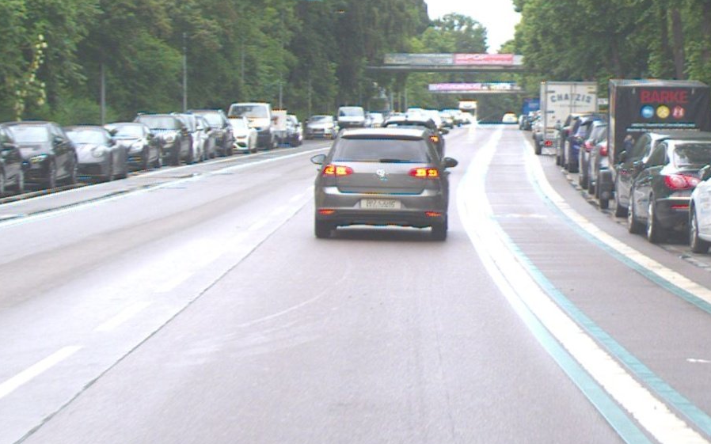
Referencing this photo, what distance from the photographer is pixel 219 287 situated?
978 inches

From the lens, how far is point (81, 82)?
79718 millimetres

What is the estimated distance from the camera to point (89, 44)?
78283 mm

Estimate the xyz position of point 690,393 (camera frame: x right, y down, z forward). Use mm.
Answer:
(1944, 992, 15768)

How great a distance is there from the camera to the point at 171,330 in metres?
19.9

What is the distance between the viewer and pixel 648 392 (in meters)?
15.8

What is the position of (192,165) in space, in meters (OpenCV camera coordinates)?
(-4.44, -1.54, 73.99)

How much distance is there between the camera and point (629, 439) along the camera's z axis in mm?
13395

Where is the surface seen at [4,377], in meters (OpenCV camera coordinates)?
(-2.11, 0.93, 16.30)

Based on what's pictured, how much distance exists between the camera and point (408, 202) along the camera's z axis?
33916 millimetres

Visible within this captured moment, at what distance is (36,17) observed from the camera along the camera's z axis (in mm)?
67097

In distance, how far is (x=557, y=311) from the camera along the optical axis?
22.7 m
